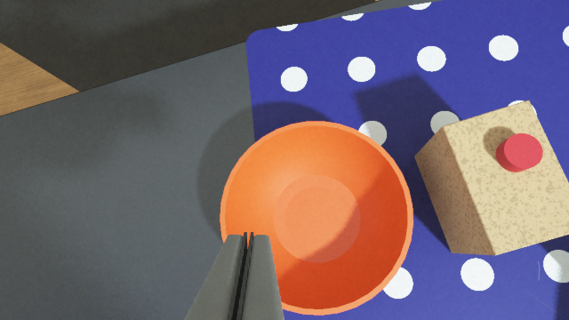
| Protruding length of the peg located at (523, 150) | 0.4 inches |
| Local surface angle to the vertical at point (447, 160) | 0° |
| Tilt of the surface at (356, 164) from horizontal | 56° |
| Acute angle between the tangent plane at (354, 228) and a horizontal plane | 6° |
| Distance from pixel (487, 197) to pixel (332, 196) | 4.0 inches |
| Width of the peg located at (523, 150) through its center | 0.7 inches |
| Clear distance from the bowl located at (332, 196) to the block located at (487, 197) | 0.9 inches |
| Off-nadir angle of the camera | 14° |
